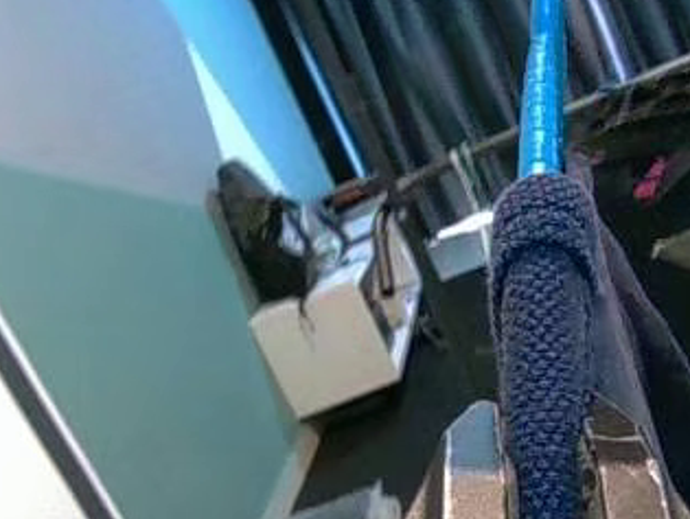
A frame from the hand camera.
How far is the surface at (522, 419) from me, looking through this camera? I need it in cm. 8.7 centimetres
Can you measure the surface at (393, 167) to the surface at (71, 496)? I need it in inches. 31.6 inches
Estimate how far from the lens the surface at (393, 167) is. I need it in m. 1.055 metres
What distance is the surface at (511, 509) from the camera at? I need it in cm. 7.5 centimetres
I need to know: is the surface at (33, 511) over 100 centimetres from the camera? yep
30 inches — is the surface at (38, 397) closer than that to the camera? nope
